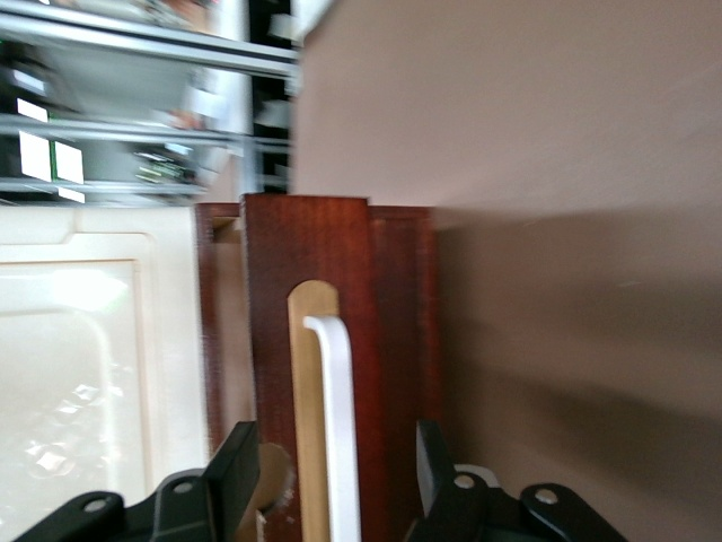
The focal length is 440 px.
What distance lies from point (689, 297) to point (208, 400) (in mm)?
315

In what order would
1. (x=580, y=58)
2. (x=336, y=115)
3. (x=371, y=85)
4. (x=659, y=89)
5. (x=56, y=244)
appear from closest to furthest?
(x=659, y=89) < (x=580, y=58) < (x=56, y=244) < (x=371, y=85) < (x=336, y=115)

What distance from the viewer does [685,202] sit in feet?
0.683

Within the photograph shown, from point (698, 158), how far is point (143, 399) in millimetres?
366

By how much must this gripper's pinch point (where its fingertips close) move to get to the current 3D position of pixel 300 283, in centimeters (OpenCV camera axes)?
(-2.5, -4.9, 9.0)

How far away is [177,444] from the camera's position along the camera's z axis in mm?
328

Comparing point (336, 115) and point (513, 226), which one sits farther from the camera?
point (336, 115)

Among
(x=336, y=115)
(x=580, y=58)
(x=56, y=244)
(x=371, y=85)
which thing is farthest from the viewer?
(x=336, y=115)

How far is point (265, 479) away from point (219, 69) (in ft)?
2.357

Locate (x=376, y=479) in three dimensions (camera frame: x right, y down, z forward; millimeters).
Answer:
(8, 136, 295)

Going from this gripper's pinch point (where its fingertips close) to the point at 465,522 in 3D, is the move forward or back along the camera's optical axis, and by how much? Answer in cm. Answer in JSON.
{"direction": "back", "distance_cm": 7.1}

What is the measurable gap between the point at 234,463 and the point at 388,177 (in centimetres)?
38.2

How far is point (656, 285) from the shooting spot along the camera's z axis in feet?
0.732

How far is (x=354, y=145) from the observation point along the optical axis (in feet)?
1.756

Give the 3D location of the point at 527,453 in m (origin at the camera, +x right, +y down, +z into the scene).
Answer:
(0.116, 0.125, 0.310)

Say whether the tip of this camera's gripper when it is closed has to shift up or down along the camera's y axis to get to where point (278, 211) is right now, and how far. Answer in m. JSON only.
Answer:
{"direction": "up", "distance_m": 0.090}

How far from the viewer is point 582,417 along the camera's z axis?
26.7 cm

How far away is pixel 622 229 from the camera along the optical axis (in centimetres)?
23.7

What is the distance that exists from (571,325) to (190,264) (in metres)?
0.269

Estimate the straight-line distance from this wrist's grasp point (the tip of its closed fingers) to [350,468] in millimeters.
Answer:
88

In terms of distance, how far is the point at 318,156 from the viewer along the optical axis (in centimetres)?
64.9

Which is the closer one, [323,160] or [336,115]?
[336,115]

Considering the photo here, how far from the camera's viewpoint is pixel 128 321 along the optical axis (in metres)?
0.312

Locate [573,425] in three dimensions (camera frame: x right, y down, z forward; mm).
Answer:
(131, 93, 273)

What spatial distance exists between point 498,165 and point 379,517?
27.3 centimetres

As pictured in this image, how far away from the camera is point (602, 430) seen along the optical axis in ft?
0.838

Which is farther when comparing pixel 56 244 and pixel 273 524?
pixel 56 244
